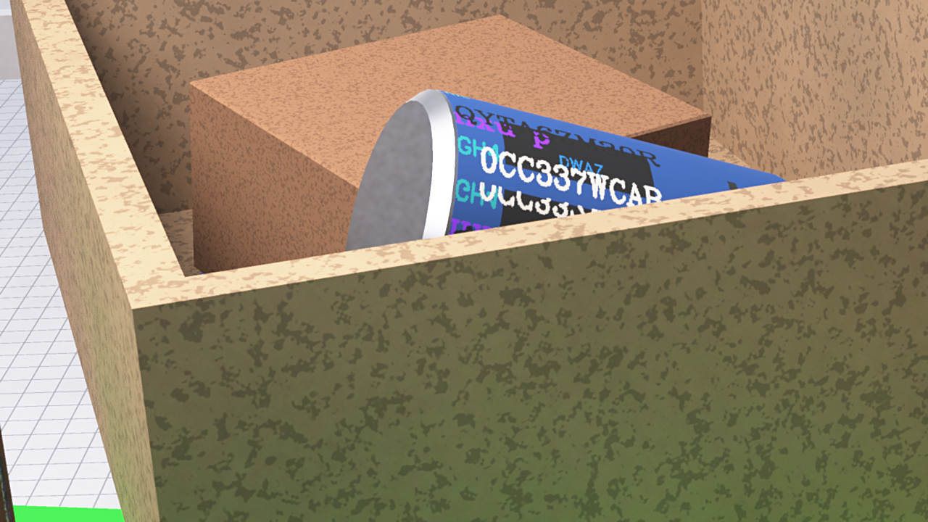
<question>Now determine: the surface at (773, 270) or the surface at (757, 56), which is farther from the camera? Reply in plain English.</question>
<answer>Comparing the surface at (773, 270) with the surface at (757, 56), the object at greater depth is the surface at (757, 56).</answer>
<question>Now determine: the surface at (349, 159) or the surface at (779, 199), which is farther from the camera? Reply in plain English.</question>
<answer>Comparing the surface at (349, 159) with the surface at (779, 199), the object at greater depth is the surface at (349, 159).</answer>
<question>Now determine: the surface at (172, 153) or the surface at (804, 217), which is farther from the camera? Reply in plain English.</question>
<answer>Comparing the surface at (172, 153) with the surface at (804, 217), the object at greater depth is the surface at (172, 153).</answer>
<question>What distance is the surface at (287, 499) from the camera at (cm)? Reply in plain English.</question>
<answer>From where the picture was taken, the surface at (287, 499) is about 49.6 centimeters away.</answer>
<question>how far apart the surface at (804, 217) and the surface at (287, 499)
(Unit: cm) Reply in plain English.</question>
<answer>The straight-line distance between the surface at (804, 217) and the surface at (287, 499) is 14.0 centimeters.</answer>
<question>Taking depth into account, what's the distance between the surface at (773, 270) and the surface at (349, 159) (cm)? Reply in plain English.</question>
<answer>As the crow flies, the surface at (773, 270) to the surface at (349, 159) is 16.4 centimeters.</answer>
